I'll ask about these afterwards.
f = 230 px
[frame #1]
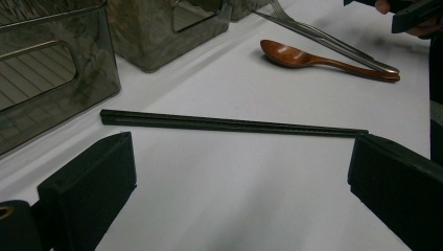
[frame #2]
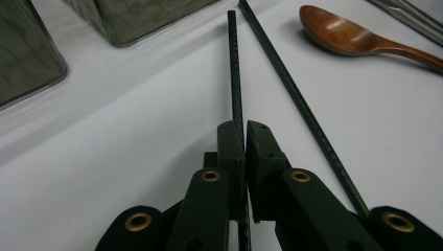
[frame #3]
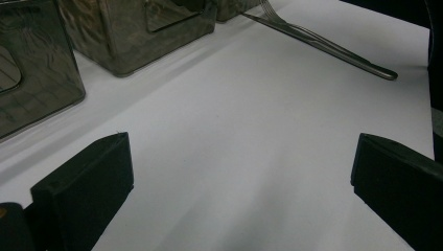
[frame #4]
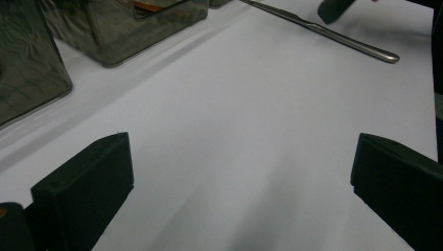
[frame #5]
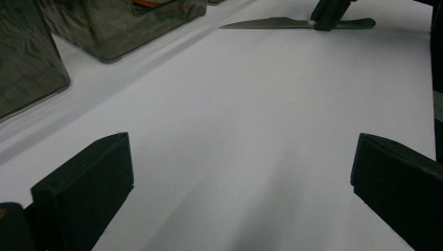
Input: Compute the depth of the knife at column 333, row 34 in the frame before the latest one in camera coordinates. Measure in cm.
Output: 28.6
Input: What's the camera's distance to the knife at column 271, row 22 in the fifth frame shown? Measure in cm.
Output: 29.0
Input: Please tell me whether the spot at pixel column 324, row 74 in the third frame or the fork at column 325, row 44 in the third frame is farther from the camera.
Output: fork at column 325, row 44 in the third frame
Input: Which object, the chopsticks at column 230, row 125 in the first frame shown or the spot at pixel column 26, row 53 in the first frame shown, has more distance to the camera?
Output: chopsticks at column 230, row 125 in the first frame shown
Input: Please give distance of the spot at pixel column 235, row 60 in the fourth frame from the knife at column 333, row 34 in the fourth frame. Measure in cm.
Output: 14.8
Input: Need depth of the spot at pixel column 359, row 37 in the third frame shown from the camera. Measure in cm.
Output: 35.4
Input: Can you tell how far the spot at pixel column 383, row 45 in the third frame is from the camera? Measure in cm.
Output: 34.4
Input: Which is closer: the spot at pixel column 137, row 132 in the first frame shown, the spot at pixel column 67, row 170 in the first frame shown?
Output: spot at pixel column 67, row 170 in the first frame shown
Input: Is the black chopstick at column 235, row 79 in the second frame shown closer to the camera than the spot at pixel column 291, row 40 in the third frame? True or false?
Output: true
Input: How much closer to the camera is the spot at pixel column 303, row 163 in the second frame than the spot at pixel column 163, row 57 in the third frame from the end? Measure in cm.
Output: 11.0
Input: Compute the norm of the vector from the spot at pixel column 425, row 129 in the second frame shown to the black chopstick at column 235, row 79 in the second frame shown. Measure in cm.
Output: 13.2
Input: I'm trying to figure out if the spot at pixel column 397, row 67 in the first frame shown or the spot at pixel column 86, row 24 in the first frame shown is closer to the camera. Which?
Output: spot at pixel column 86, row 24 in the first frame shown
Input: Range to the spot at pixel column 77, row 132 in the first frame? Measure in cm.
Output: 17.6
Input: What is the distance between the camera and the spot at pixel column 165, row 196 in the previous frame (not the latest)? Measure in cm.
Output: 13.4
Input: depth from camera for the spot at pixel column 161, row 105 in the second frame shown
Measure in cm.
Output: 13.5
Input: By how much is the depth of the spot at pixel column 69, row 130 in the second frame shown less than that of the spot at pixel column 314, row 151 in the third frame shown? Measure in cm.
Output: 6.1
